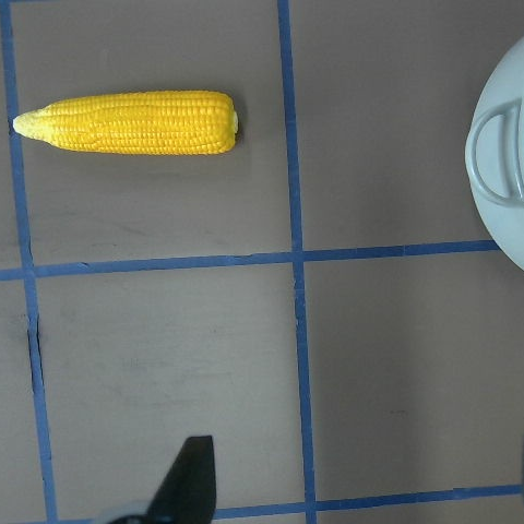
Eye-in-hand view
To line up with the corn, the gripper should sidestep left.
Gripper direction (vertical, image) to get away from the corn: down.
